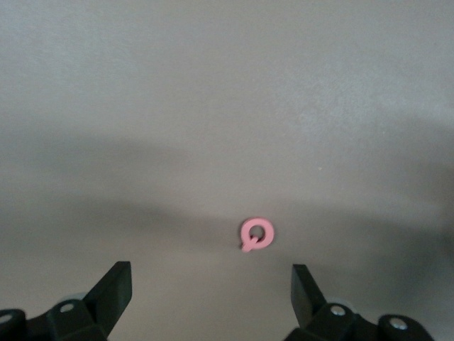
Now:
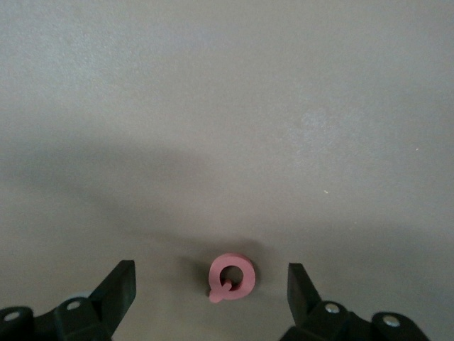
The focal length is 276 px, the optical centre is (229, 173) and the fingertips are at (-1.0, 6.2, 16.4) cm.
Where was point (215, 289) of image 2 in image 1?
[246, 243]
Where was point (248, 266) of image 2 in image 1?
[268, 224]
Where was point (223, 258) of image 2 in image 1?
[249, 220]
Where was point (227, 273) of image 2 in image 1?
[254, 230]
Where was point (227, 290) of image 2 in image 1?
[254, 243]
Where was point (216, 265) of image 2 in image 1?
[244, 226]
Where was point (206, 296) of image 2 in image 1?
[239, 248]
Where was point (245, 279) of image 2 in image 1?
[267, 233]
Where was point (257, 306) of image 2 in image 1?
[276, 252]
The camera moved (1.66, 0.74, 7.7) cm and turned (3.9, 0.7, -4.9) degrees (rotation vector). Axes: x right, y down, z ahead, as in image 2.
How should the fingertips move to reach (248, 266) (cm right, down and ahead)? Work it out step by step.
In image 1: (268, 224)
Lens distortion: small
With the camera's turn undone = (268, 224) rotated by (-3.9, -0.7, 4.9) degrees = (260, 247)
Shift in y = 247 - 266 = -19 px
Pixels from centre = 247 - 173 = 74 px
Depth = (focal length · move down - pixels from centre · move ahead) / shift = (276 · 0.74 - 74 · 7.7) / (-19) = (204.24 - 569.8) / (-19) = -365.56 / (-19) = 19.2 cm
Right of the camera = (x - centre x) · depth / focal length = (248 - 229) · 19.2 / 276 = 1.3 cm
Down from the camera = (y - centre y) · depth / focal length = (266 - 173) · 19.2 / 276 = 6.5 cm
Offset = (right, down, depth) - fingertips = (1.3, 6.5, 19.2) - (-1.0, 6.2, 16.4) = (2.3, 0.3, 2.8) cm
Between the fingers? no
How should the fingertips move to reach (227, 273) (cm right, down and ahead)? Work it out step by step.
In image 1: (254, 230)
Lens distortion: small
With the camera's turn undone = (254, 230) rotated by (-3.9, -0.7, 4.9) degrees = (245, 252)
Shift in y = 252 - 273 = -21 px
Pixels from centre = 252 - 173 = 79 px
Depth = (focal length · move down - pixels from centre · move ahead) / shift = (276 · 0.74 - 79 · 7.7) / (-21) = (204.24 - 608.3) / (-21) = -404.06 / (-21) = 19.2 cm
Right of the camera = (x - centre x) · depth / focal length = (227 - 229) · 19.2 / 276 = -0.1 cm
Down from the camera = (y - centre y) · depth / focal length = (273 - 173) · 19.2 / 276 = 7.0 cm
Offset = (right, down, depth) - fingertips = (-0.1, 7.0, 19.2) - (-1.0, 6.2, 16.4) = (0.9, 0.8, 2.8) cm
Between the fingers? no
